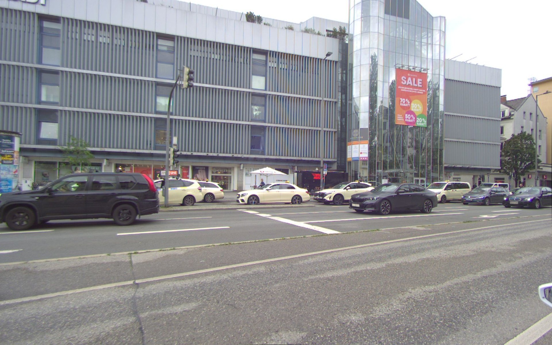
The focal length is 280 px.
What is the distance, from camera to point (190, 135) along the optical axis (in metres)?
34.1

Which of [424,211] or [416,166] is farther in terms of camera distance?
[416,166]

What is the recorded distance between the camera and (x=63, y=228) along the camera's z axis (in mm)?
8168

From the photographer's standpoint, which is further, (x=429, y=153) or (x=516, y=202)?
(x=429, y=153)

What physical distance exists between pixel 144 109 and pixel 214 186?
1753cm

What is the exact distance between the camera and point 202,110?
111 feet

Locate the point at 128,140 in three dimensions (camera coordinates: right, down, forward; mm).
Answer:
(-16870, -3656, 31924)

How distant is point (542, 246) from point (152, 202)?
10.4 meters

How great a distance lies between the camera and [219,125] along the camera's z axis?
1373 inches

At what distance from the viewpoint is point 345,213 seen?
12.7 metres

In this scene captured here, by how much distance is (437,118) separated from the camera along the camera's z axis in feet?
122

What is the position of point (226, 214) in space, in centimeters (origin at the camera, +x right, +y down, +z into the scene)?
(-220, 160, 1200)

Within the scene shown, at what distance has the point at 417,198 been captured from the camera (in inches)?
565

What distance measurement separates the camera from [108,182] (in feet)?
30.0

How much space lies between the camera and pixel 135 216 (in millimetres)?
9193

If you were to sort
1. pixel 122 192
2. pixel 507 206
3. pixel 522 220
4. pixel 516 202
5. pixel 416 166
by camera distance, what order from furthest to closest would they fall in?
1. pixel 416 166
2. pixel 516 202
3. pixel 507 206
4. pixel 522 220
5. pixel 122 192

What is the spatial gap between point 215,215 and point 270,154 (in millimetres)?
25218

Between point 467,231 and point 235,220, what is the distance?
23.1ft

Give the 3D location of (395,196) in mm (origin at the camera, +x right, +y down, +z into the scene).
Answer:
(5661, 997, 13636)

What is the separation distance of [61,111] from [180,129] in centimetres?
1183

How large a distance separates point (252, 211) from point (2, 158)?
15.7 metres

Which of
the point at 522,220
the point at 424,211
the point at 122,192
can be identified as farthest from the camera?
the point at 424,211

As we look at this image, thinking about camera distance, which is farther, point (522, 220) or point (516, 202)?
point (516, 202)
